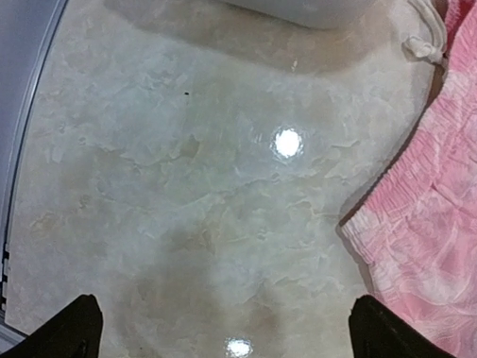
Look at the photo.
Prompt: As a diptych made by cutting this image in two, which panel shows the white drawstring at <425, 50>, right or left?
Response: right

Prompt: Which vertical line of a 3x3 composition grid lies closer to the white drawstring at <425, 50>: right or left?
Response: right

